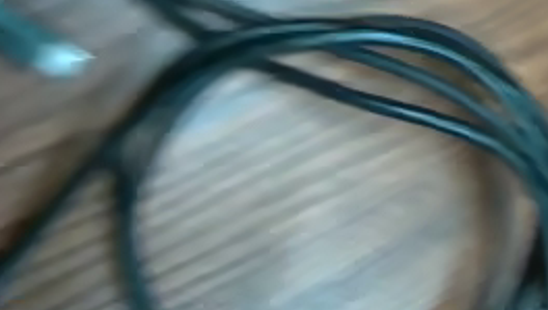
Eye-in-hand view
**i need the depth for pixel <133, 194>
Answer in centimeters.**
It's about 18.0 centimeters away.

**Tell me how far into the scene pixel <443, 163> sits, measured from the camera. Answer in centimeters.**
It's about 20.0 centimeters away.

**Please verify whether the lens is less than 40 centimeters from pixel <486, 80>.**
yes

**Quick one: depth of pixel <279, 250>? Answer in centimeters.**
Approximately 19.2 centimeters.

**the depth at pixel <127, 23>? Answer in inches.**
Approximately 6.9 inches.

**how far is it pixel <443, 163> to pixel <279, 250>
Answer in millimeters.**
I get 55 millimeters.

